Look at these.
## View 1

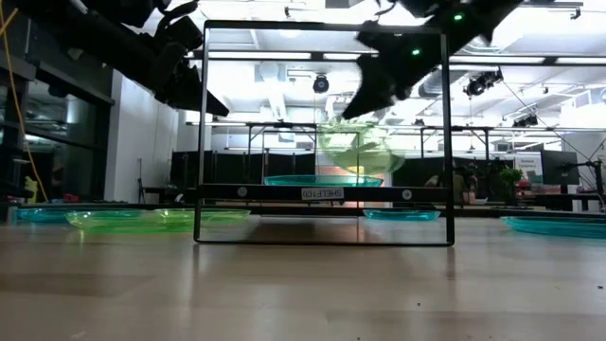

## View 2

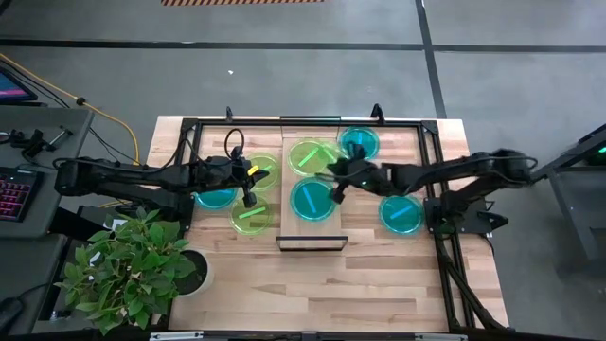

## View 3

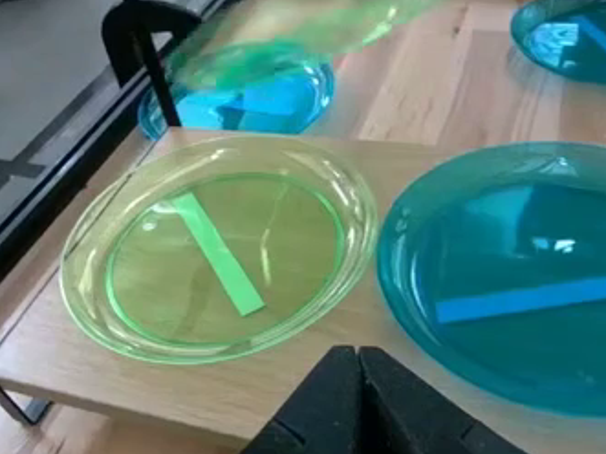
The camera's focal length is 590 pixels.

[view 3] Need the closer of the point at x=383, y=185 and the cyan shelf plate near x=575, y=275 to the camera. the cyan shelf plate near x=575, y=275
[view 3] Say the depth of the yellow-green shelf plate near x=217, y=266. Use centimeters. roughly 29.7 cm
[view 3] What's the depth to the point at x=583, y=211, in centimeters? roughly 28.7 cm
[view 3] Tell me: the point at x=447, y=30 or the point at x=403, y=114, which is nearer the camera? the point at x=403, y=114
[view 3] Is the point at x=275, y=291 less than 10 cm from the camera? no
